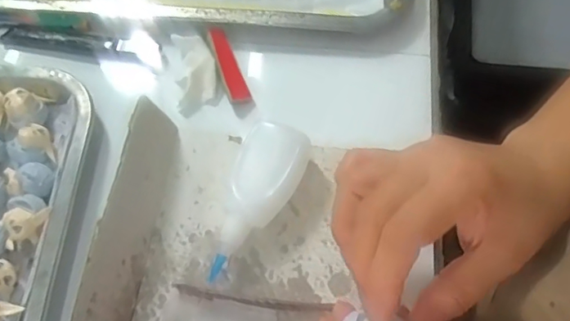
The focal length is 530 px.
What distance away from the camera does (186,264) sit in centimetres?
32.5

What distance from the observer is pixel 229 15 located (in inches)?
15.04

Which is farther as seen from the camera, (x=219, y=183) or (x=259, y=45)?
(x=259, y=45)

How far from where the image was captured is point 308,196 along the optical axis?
13.54 inches

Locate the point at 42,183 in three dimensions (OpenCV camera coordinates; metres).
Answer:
(-0.152, 0.015, 0.329)

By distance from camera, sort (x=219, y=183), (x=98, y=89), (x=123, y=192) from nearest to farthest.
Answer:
1. (x=123, y=192)
2. (x=219, y=183)
3. (x=98, y=89)

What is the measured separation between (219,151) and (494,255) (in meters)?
0.188

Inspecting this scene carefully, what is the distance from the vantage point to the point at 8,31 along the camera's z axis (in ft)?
1.303

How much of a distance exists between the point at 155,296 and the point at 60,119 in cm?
14.4

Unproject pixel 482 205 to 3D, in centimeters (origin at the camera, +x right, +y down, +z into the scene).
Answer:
(8.6, 1.9, 23.0)

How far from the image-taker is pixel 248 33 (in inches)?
15.29

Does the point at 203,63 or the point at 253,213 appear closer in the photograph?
the point at 253,213

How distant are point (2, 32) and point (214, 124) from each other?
18.2cm

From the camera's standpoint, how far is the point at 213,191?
0.343m

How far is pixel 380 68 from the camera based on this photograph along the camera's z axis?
39.1cm

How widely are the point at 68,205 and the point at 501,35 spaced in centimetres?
70.3

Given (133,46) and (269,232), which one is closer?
(269,232)

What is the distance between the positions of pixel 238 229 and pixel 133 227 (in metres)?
0.062

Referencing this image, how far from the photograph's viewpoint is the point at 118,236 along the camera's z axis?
0.299 metres

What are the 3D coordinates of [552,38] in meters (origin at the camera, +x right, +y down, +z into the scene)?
(0.410, -0.186, 0.812)

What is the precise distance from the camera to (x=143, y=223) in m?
0.320

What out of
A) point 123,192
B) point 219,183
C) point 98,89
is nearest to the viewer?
point 123,192

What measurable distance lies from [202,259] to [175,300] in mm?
30
